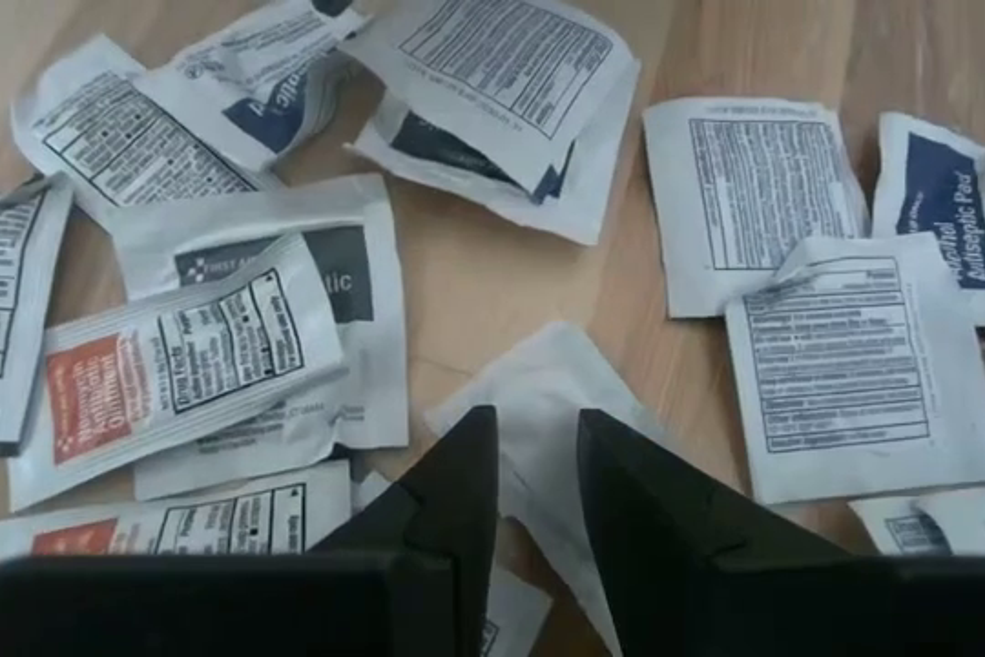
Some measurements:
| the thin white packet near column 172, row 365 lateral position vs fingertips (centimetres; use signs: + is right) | -6.6 |
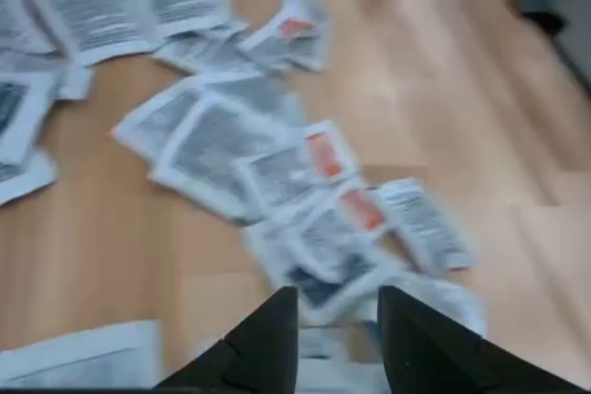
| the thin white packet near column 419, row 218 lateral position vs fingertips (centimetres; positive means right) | +4.5 |
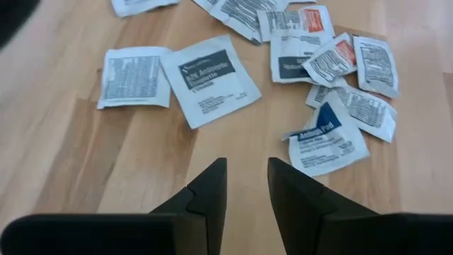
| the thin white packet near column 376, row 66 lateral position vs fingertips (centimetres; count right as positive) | +10.3 |
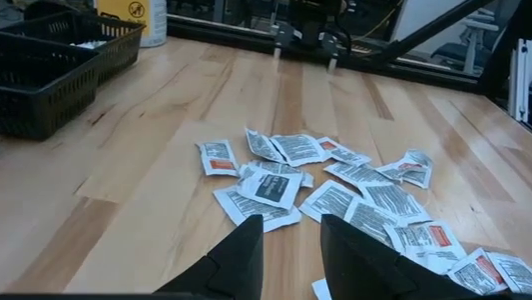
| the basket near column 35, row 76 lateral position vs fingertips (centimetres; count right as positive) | -25.7 |
